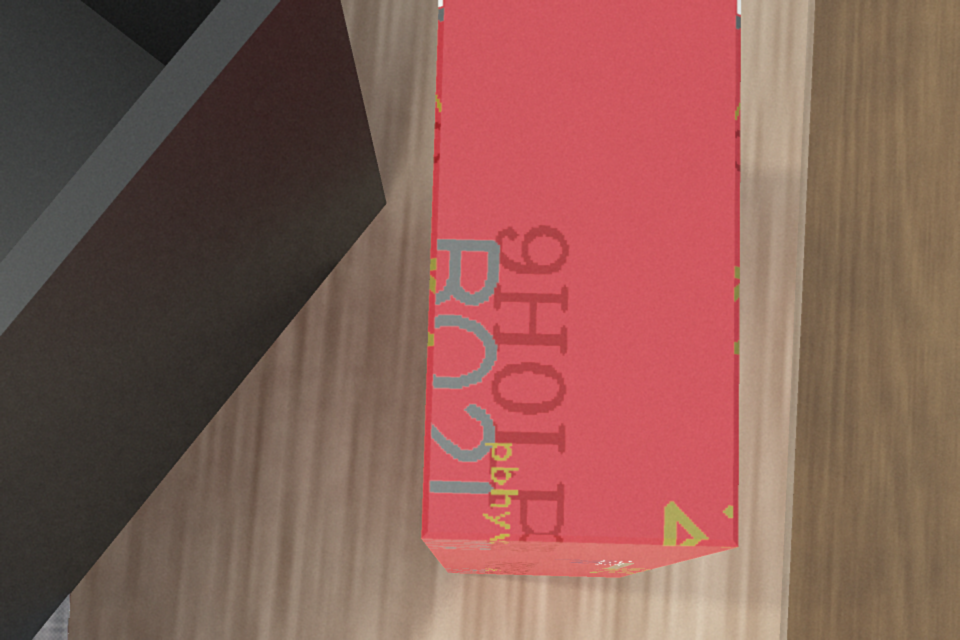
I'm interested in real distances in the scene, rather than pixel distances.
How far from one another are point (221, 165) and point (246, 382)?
0.14 metres

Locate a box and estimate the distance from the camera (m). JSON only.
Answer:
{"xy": [584, 286], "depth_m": 0.229}

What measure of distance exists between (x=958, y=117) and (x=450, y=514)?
0.96 m

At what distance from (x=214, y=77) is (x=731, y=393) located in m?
0.09

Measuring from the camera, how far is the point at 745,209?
1.418 feet

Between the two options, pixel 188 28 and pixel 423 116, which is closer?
pixel 188 28

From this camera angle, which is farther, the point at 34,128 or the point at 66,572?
the point at 34,128

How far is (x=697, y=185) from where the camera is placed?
0.23m

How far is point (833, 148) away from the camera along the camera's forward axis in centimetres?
112.0

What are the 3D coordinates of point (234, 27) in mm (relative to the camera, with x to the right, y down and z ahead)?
(-35, -42, 263)

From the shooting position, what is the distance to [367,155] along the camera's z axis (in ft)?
1.25

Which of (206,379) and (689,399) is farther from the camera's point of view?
(206,379)

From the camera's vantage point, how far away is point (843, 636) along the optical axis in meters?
1.07

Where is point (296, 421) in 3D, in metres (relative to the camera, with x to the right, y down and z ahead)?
(-0.042, 0.023, 0.424)

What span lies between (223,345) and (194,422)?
34mm

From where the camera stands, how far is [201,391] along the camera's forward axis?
1.294 feet

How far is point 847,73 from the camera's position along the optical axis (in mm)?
1127

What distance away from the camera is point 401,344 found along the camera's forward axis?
427mm
